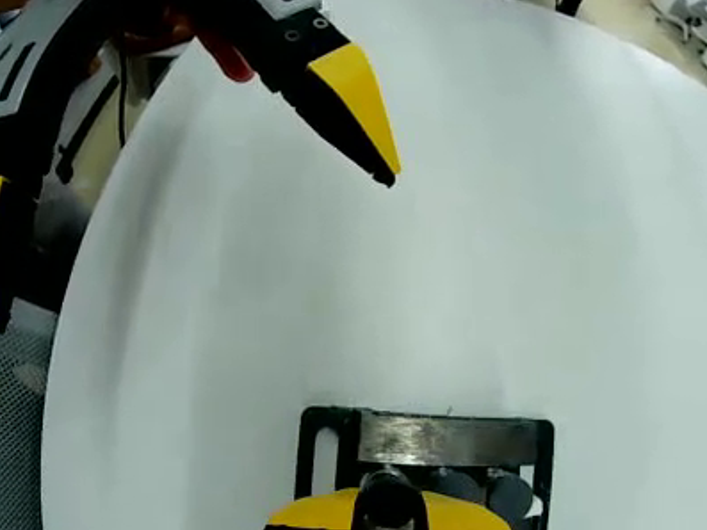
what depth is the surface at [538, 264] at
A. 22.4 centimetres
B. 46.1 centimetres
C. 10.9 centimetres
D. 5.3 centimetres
A
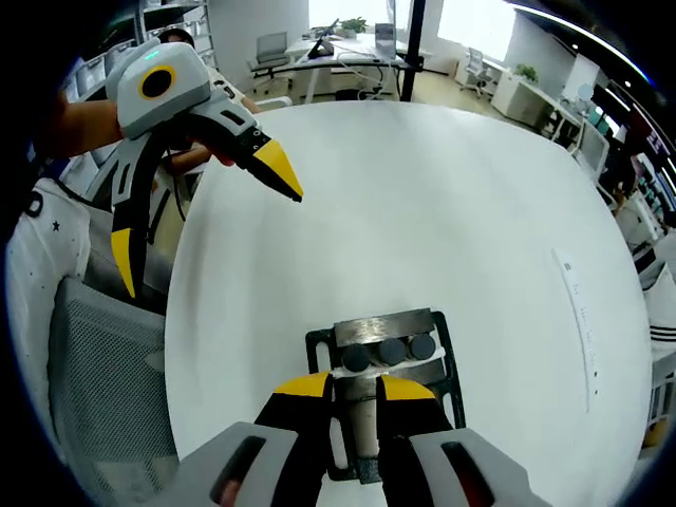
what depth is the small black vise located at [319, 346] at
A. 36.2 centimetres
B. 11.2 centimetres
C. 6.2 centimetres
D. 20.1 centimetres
D
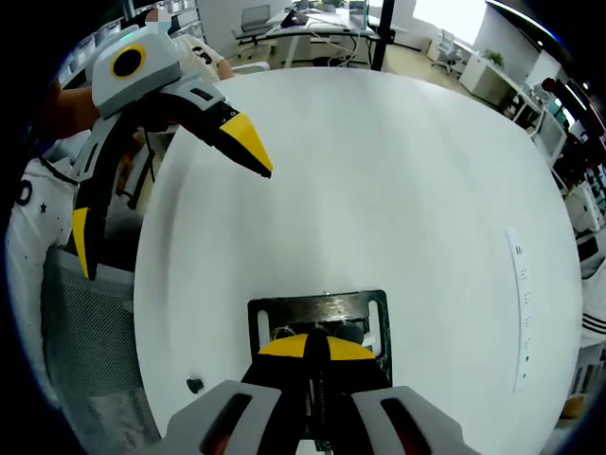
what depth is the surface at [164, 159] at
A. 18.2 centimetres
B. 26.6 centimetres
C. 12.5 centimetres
B
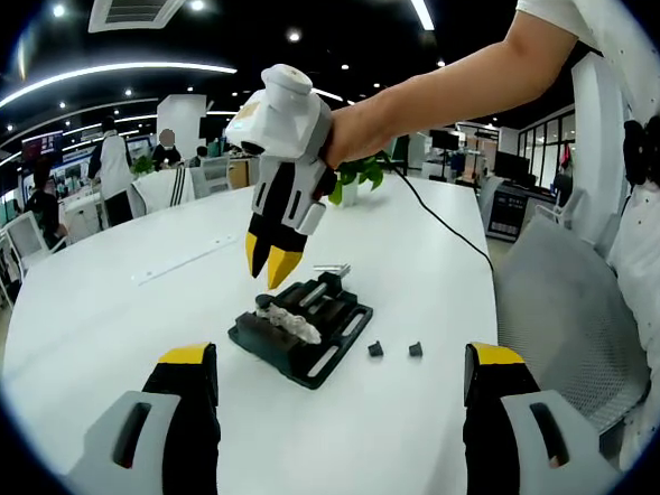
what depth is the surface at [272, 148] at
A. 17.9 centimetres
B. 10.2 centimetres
A
